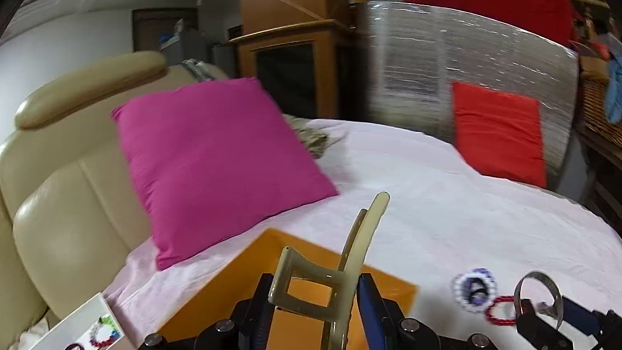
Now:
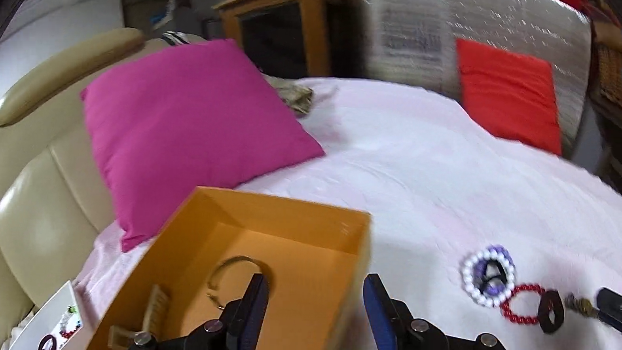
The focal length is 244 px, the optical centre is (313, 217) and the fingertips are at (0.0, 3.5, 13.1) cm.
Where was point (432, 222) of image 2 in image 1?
[429, 251]
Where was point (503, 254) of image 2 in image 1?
[486, 274]
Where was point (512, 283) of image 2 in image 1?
[493, 296]
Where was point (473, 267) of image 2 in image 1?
[462, 284]
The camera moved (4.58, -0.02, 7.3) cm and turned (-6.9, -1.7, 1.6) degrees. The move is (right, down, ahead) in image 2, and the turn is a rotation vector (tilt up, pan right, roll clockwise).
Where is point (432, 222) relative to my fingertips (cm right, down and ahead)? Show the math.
Same point in image 1: (429, 251)
Lens distortion: small
Corrected for the turn = (429, 251) rotated by (6.9, 1.7, -1.6) degrees = (437, 218)
Parallax in x = 437 - 432 = 5 px, too small to triangulate
Depth by eye ≈ 27.1 cm
Right of the camera ≈ 14.4 cm
Down from the camera ≈ 0.6 cm
From the fingertips = (right, down, depth) - fingertips = (14.4, 0.6, 27.1) - (0.0, 3.5, 13.1) = (14.4, -2.9, 14.0) cm
Between the fingers? no
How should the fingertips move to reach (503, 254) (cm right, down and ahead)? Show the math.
Same point in image 1: (486, 274)
Lens distortion: too large to triangulate
Depth by eye ≈ 21.5 cm
Right of the camera ≈ 21.7 cm
Down from the camera ≈ 4.2 cm
From the fingertips = (right, down, depth) - fingertips = (21.7, 4.2, 21.5) - (0.0, 3.5, 13.1) = (21.7, 0.7, 8.4) cm
Between the fingers? no
